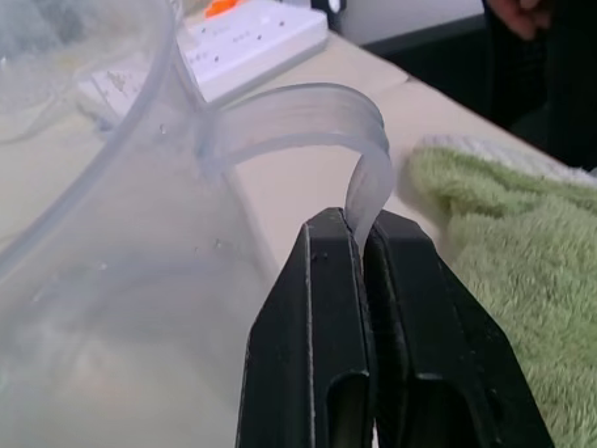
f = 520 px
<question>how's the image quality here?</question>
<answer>it's a bit soft and hazy, with the background and parts of the foreground looking blurry.</answer>
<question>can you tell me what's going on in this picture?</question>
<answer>a black gripper is holding the curved handle of a translucent plastic container, with a green towel off to the right and a white object in the background.</answer>
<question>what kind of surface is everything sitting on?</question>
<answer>a pale, light-coloured tabletop</answer>
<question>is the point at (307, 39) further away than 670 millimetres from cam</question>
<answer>No</answer>
